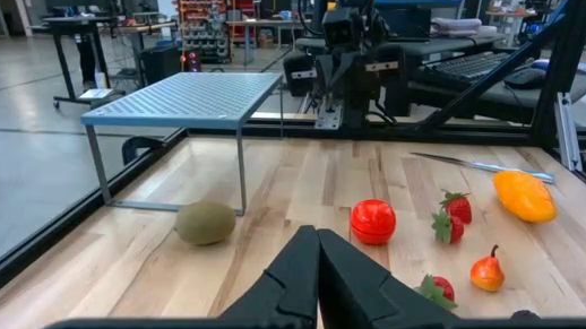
Can you tell how far pixel (x=0, y=1) is from the camera?
A: 100 in
B: 296 in
C: 172 in
D: 58 in
C
Can you tell how far pixel (x=183, y=245) is from the camera?
A: 29 in
B: 57 in
C: 15 in
C
Can you tell how far pixel (x=220, y=257) is from the camera?
A: 7 in
B: 4 in
C: 29 in
D: 15 in
D
